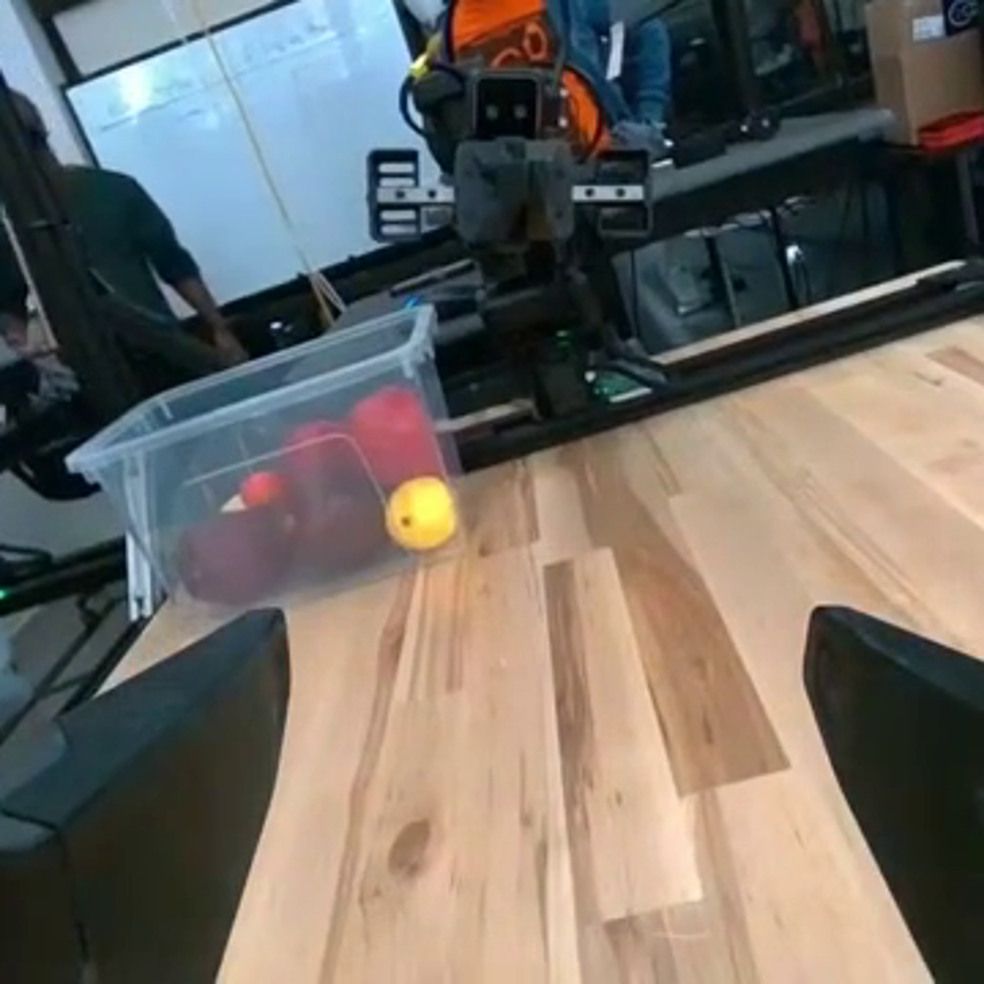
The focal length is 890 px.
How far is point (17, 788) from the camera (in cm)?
6.4
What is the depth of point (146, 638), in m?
0.665
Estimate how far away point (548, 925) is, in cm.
30.6
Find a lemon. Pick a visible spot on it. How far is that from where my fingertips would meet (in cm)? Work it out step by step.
Where the fingertips would meet: pixel (568, 646), depth ≈ 10.9 cm
Lemon: pixel (416, 512), depth ≈ 61.9 cm
Forward = object depth - fingertip depth = 61.9 - 10.9 = 51.0 cm
Right of the fingertips ≈ -5.6 cm
Down from the fingertips ≈ -0.6 cm
Straight-line distance = sqrt(forward^2 + right^2 + down^2) = sqrt(51.0^2 + (-5.6)^2 + (-0.6)^2) = 51.3 cm
